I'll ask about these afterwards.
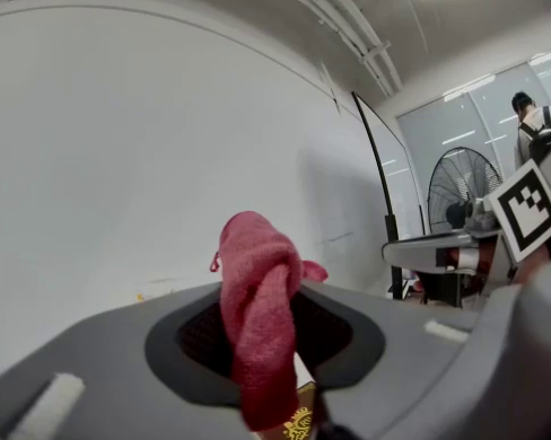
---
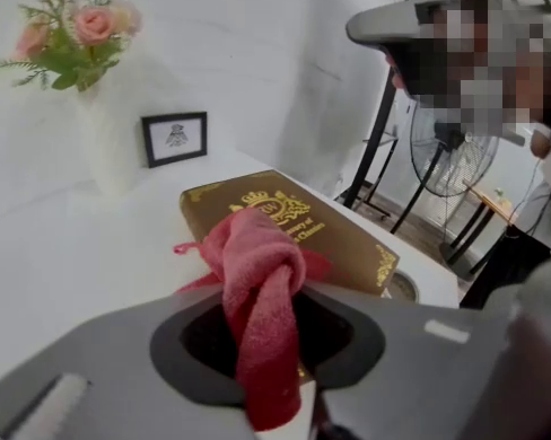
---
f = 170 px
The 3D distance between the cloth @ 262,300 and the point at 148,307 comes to 5.7 cm.
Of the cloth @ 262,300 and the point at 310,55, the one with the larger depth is the point at 310,55.
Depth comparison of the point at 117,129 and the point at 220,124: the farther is the point at 220,124.
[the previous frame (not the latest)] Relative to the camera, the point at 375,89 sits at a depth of 206.4 cm.
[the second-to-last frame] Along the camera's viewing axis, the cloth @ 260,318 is 8.1 cm out.
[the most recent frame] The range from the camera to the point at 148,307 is 6.5 cm.
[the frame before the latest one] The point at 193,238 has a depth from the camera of 40.6 cm.
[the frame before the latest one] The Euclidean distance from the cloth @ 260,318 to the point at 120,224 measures 40.0 cm.
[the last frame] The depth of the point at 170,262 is 16.8 cm.
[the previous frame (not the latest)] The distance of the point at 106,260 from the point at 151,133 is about 33.8 cm.
